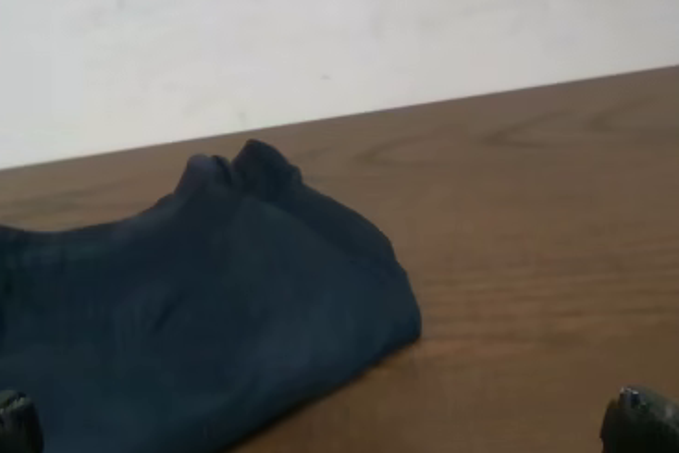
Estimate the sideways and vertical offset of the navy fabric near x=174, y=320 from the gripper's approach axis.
3.1 inches to the left and 4.8 inches down
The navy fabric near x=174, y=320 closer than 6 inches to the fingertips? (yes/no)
No
